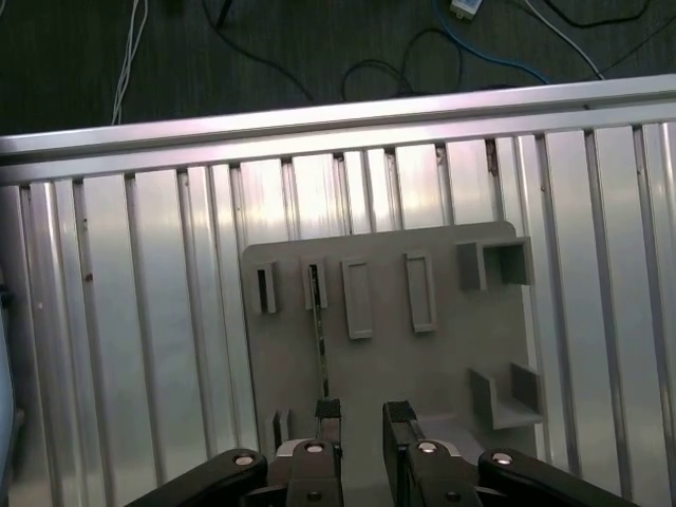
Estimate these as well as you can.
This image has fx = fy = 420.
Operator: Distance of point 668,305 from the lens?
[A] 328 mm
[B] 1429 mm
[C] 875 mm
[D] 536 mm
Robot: A
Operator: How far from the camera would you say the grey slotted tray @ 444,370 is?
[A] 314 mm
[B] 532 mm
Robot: A
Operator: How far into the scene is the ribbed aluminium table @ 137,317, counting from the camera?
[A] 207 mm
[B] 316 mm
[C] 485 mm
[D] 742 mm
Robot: B
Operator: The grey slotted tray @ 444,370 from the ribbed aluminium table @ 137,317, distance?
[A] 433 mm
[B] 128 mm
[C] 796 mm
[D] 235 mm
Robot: D
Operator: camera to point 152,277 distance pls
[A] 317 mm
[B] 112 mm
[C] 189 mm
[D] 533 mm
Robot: A
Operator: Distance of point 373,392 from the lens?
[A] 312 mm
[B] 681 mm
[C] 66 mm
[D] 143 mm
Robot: A
